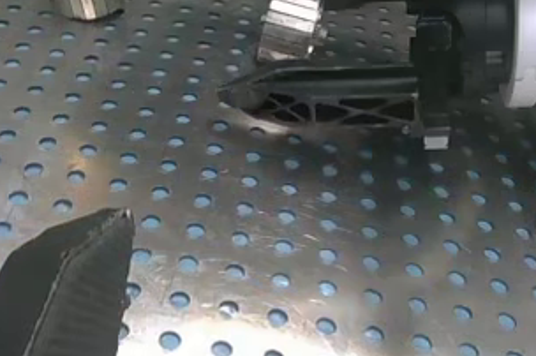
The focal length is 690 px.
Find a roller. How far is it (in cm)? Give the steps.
Pixel: (295, 23)
Edges: (261, 23), (322, 31)
Size in pixels = √((322 - 261)² + (31 - 23)²) = 62 px
Actual size ≈ 2.6 cm
Depth = focal length · actual size / size in pixels = 690 · 2.6 / 62 = 28.9 cm
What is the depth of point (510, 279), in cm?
23.2
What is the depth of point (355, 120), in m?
0.265
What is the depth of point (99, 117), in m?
0.260
